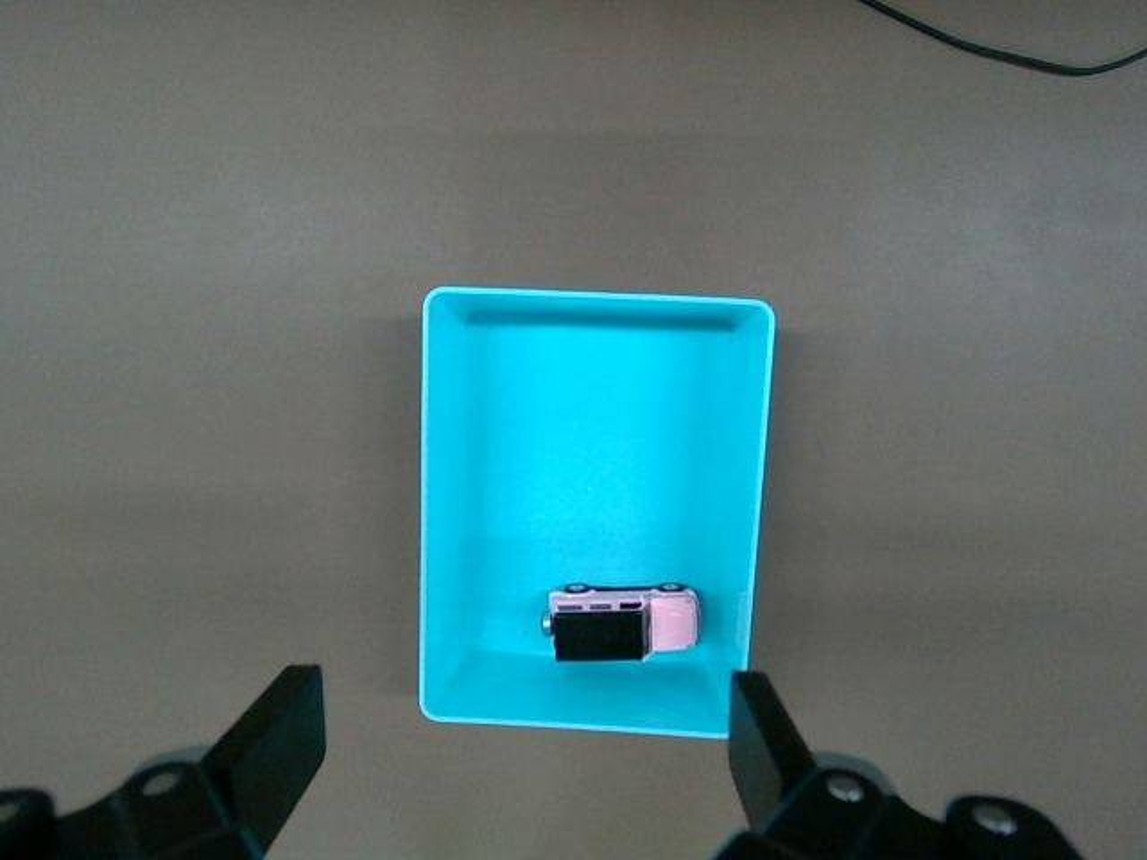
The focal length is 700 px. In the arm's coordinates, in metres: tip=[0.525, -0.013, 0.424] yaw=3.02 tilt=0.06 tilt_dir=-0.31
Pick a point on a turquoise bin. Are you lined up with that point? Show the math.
Turquoise bin: pixel (595, 421)
Spot straight below the gripper: (589, 452)
Error right in the image ≈ 0.006 m
Error up in the image ≈ 0.026 m
Image right, in the arm's axes = (cos(yaw), sin(yaw)) = (cos(3.02), sin(3.02)) = (-0.993, 0.121)
Image up, in the arm's axes = (-sin(yaw), cos(yaw)) = (-0.121, -0.993)
Move = error right · image right + error up · image up = 0.006 · (-0.993, 0.121) + 0.026 · (-0.121, -0.993) = (-0.009, -0.025) m
New position = tip + move = (0.525, -0.013) + (-0.009, -0.025) = (0.516, -0.038) m
Length of the move = √((-0.009)² + (-0.025)²) = 0.027 m
Lined up (within 0.02 m)? 0.027 ≥ 0.02, so no
